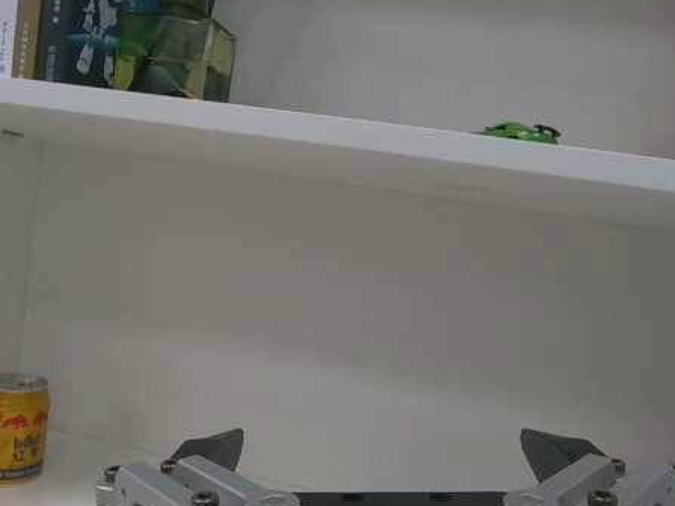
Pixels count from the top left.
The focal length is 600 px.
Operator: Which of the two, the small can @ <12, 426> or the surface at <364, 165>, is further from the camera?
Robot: the small can @ <12, 426>
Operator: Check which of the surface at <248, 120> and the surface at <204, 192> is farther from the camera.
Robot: the surface at <204, 192>
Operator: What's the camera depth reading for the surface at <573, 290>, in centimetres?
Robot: 56.7 cm
